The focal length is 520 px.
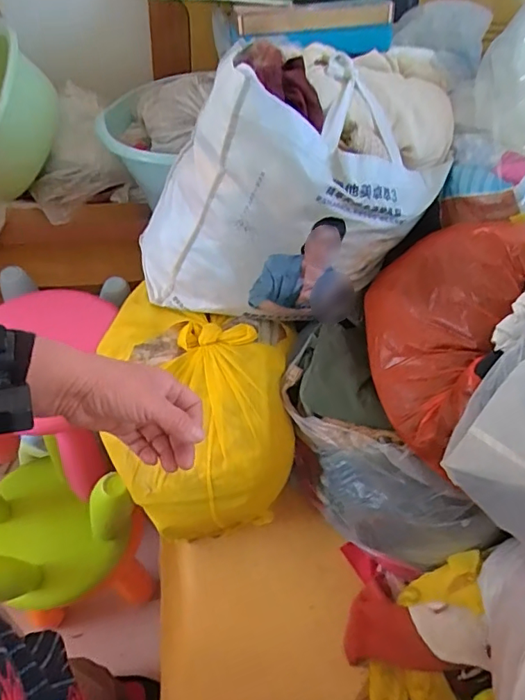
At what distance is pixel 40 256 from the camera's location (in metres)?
1.193

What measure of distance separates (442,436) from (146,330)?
41.2cm

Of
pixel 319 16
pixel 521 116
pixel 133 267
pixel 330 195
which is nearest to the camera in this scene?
pixel 330 195

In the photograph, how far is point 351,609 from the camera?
28.20 inches

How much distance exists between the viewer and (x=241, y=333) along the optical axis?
2.313ft

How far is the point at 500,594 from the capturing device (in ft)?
1.842

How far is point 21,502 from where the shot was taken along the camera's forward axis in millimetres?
1003

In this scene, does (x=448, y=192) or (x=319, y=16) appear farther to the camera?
(x=319, y=16)

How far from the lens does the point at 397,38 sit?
77.7cm

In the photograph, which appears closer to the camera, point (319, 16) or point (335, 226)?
point (335, 226)

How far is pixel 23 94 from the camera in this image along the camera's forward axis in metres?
0.905

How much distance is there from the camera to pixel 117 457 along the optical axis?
2.167ft

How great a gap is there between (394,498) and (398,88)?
0.528 m

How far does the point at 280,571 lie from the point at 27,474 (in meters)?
0.581

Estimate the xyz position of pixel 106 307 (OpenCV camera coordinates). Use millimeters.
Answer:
(-292, -80, 975)

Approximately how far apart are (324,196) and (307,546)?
19.55 inches

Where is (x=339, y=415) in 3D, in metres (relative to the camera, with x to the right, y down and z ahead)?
(0.094, 0.080, 0.632)

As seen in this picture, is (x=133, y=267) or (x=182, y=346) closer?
(x=182, y=346)

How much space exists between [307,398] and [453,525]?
22.3 cm

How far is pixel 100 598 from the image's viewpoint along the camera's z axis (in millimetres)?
1173

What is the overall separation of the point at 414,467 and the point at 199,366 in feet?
0.977

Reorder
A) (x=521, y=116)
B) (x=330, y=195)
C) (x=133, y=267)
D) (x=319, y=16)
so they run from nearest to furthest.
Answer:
(x=330, y=195) → (x=521, y=116) → (x=319, y=16) → (x=133, y=267)

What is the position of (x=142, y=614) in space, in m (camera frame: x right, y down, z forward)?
(-0.272, 0.597, 1.175)
